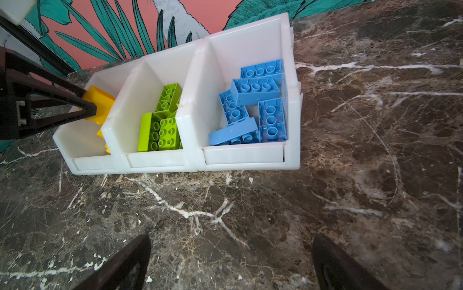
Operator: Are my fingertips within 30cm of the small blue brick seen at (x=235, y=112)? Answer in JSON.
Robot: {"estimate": true}
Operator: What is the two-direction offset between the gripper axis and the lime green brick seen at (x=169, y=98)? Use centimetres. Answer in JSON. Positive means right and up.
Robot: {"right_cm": -10.6, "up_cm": 3.3}
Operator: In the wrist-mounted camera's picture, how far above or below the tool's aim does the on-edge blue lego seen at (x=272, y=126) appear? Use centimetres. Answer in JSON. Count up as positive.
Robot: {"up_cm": 2.0}
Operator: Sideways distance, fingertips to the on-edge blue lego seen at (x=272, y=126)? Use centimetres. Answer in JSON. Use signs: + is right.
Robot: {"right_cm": 5.6}
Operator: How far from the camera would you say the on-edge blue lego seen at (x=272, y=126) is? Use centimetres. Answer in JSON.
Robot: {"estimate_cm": 20.5}
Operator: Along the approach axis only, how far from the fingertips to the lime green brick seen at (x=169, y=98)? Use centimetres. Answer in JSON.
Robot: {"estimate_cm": 24.4}
